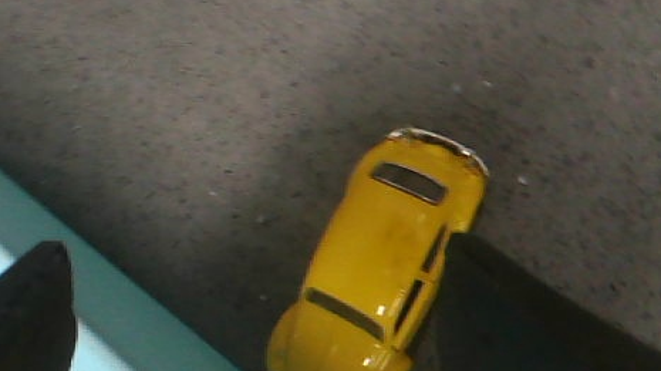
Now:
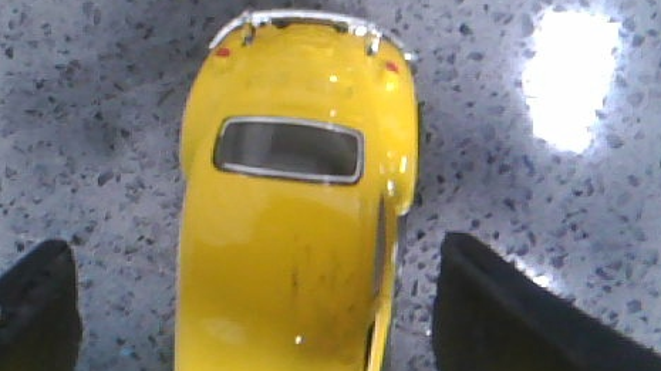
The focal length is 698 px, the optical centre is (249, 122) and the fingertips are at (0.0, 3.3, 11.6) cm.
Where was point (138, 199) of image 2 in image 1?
[309, 211]
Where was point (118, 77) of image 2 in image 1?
[328, 145]
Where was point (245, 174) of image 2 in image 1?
[382, 182]
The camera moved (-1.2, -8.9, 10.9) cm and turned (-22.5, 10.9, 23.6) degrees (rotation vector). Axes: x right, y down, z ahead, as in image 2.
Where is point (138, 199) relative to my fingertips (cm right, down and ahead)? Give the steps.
Match in image 1: (309, 211)
Lens distortion: small
With the camera's turn undone = (309, 211) rotated by (22.5, -10.9, -23.6) degrees = (151, -66)
Shift in y = -66 - 199 = -265 px
Pixels from centre = -66 - 122 = -188 px
Depth = (focal length * move down - pixels from centre * move ahead) / shift = (698 * (-8.9) - (-188) * 10.9) / (-265) = (-6212.2 - (-2049.2)) / (-265) = -4163 / (-265) = 15.7 cm
Right of the camera = (x - centre x) * depth / focal length = (138 - 249) * 15.7 / 698 = -2.5 cm
Down from the camera = (y - centre y) * depth / focal length = (199 - 122) * 15.7 / 698 = 1.7 cm
From the fingertips = (right, down, depth) - fingertips = (-2.5, 1.7, 15.7) - (0.0, 3.3, 11.6) = (-2.5, -1.6, 4.1) cm
Between the fingers? no
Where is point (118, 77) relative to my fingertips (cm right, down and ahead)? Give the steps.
Match in image 1: (328, 145)
Lens distortion: small
With the camera's turn undone = (328, 145) rotated by (22.5, -10.9, -23.6) degrees = (141, -141)
Shift in y = -141 - 77 = -218 px
Pixels from centre = -141 - 122 = -263 px
Depth = (focal length * move down - pixels from centre * move ahead) / shift = (698 * (-8.9) - (-263) * 10.9) / (-218) = (-6212.2 - (-2866.7)) / (-218) = -3345.5 / (-218) = 15.3 cm
Right of the camera = (x - centre x) * depth / focal length = (118 - 249) * 15.3 / 698 = -2.9 cm
Down from the camera = (y - centre y) * depth / focal length = (77 - 122) * 15.3 / 698 = -1.0 cm
From the fingertips = (right, down, depth) - fingertips = (-2.9, -1.0, 15.3) - (0.0, 3.3, 11.6) = (-2.9, -4.3, 3.7) cm
Between the fingers? no
